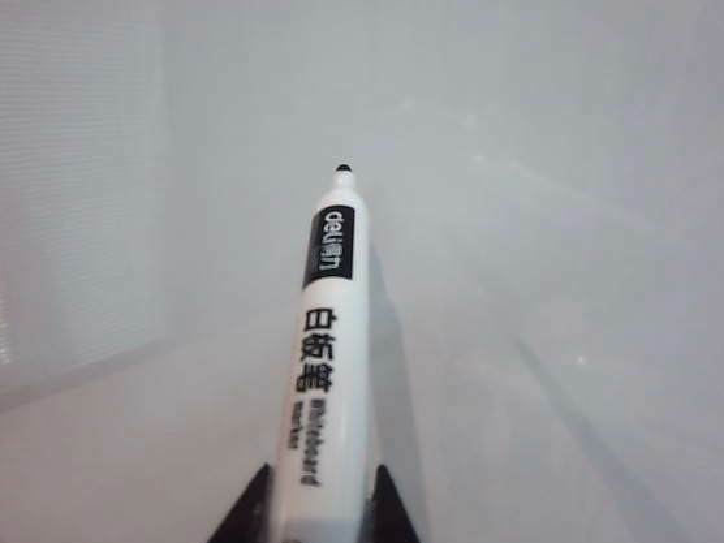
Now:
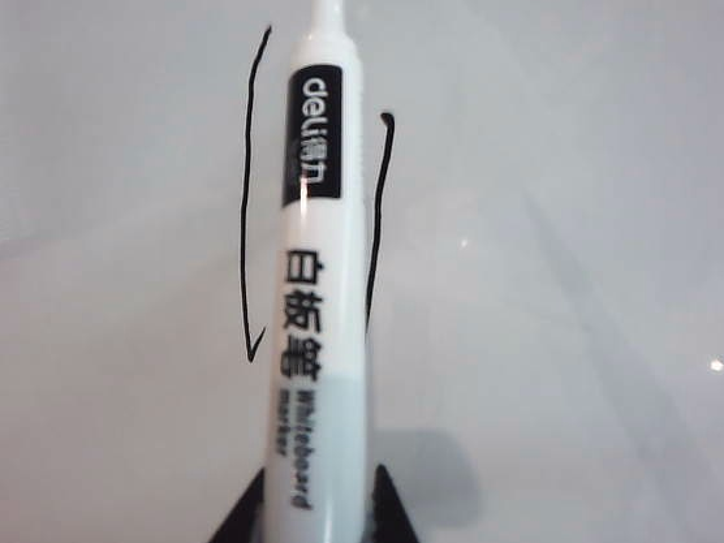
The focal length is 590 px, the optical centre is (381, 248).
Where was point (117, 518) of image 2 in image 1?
out of view
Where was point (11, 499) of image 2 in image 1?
out of view
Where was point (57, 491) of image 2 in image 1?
out of view
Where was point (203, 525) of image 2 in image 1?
out of view
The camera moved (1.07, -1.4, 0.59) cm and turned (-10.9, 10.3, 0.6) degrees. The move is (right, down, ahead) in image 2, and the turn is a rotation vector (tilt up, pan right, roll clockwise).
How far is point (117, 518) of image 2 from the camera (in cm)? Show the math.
Same point in image 1: out of view, so can't triangulate
Depth by eye: about 33.2 cm
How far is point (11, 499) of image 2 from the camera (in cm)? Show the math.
Same point in image 1: out of view, so can't triangulate
Depth by eye: about 39.4 cm
